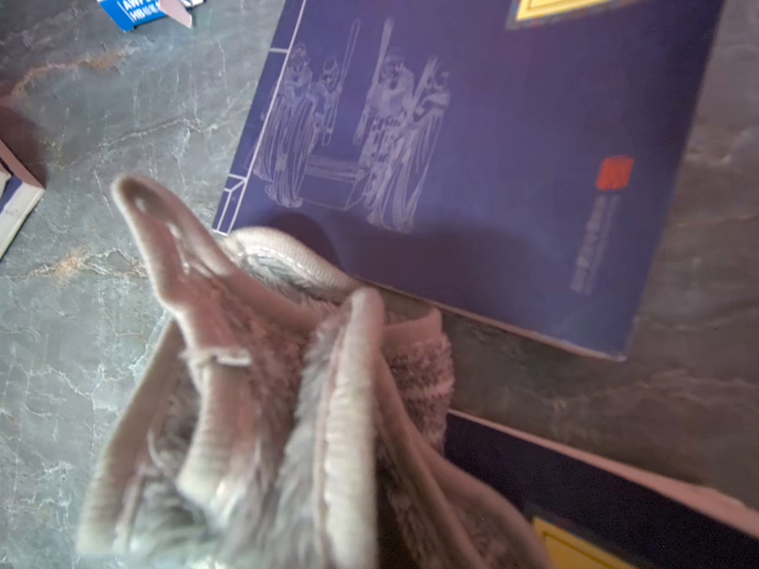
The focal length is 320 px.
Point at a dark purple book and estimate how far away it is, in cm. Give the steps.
Pixel: (462, 147)
Endpoints: (265, 64), (674, 183)
Apparent size = sqrt((674 - 265)^2 + (183 - 64)^2) = 426 px
Real size: about 13.1 cm
Distance = focal length * real size / apparent size = 320 * 13.1 / 426 = 9.8 cm
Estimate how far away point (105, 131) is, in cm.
16.0
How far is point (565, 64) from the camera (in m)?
0.09
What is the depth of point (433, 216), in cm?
9.7
